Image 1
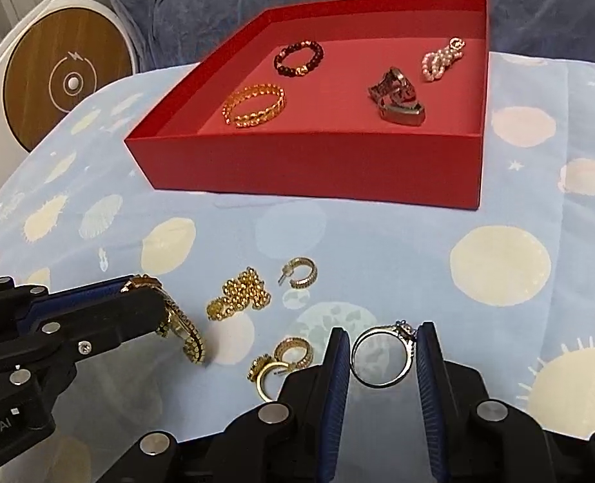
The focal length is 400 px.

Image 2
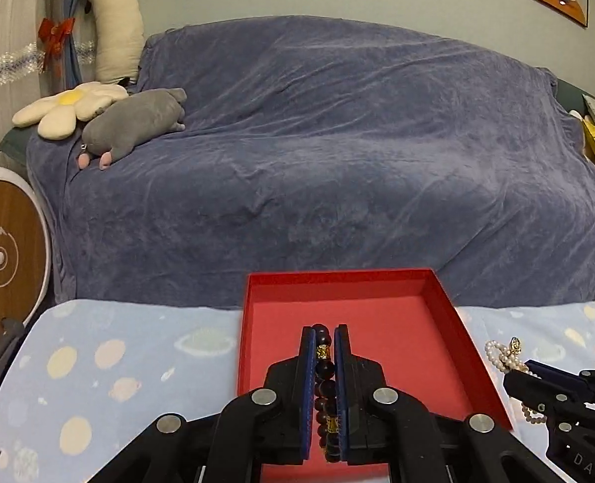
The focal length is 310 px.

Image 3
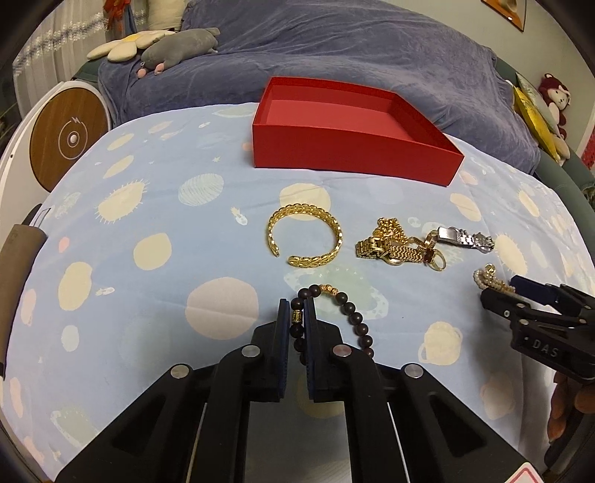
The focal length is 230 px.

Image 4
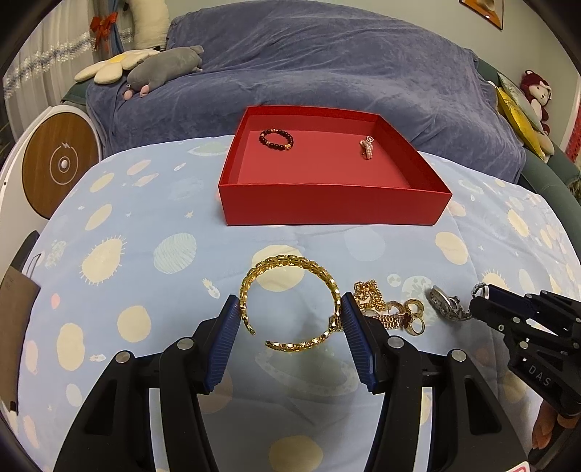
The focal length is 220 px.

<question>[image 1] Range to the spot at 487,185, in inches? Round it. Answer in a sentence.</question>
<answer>The spot at 487,185 lies at roughly 8 inches from the camera.</answer>
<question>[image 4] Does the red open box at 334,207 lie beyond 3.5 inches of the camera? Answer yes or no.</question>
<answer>Yes</answer>
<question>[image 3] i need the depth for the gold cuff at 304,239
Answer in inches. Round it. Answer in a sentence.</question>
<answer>The distance from the camera to the gold cuff at 304,239 is 7 inches.</answer>
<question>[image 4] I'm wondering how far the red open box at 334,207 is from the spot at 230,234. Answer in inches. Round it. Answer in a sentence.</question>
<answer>The direct distance between the spot at 230,234 and the red open box at 334,207 works out to 4 inches.</answer>
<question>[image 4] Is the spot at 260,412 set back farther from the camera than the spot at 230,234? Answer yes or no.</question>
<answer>No</answer>
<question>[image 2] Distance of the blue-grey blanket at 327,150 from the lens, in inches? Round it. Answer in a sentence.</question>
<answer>The depth of the blue-grey blanket at 327,150 is 35 inches.</answer>
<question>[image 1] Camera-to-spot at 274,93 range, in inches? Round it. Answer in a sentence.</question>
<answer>The scene depth at the spot at 274,93 is 13 inches.</answer>
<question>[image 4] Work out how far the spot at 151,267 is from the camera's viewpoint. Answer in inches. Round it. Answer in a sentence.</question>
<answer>Judging by eye, the spot at 151,267 is 7 inches from the camera.</answer>
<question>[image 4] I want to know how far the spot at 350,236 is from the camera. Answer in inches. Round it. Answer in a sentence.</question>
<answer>The camera's distance to the spot at 350,236 comes out to 8 inches.</answer>
